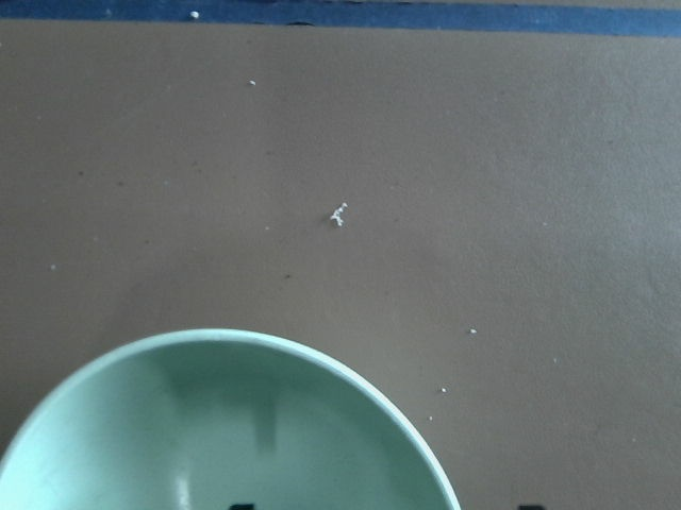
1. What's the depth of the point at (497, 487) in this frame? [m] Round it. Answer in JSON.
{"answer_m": 0.18}
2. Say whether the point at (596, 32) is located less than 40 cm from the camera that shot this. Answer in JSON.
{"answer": true}
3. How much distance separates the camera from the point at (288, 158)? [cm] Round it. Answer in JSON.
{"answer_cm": 19}
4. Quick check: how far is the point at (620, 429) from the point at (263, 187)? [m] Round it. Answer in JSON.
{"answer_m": 0.16}
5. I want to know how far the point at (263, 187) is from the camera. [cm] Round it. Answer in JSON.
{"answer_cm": 19}
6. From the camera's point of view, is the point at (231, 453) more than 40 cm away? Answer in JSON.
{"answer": false}
